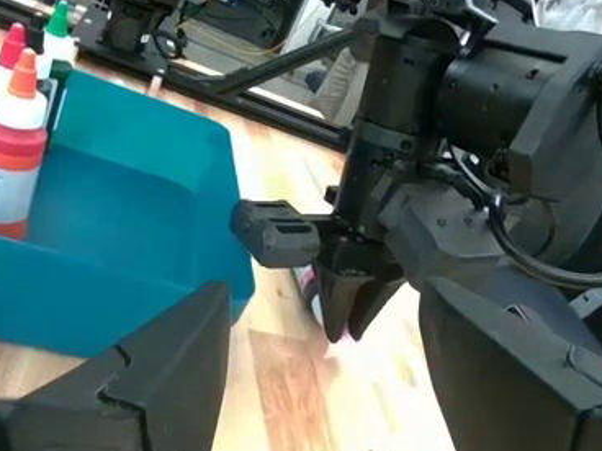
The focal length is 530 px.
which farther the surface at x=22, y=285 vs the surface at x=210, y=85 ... surface at x=210, y=85
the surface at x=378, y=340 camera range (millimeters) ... 415
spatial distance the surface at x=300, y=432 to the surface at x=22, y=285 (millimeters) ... 169
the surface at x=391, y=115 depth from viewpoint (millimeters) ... 294
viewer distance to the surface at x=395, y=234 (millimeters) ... 303
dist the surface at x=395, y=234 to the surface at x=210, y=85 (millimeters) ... 490
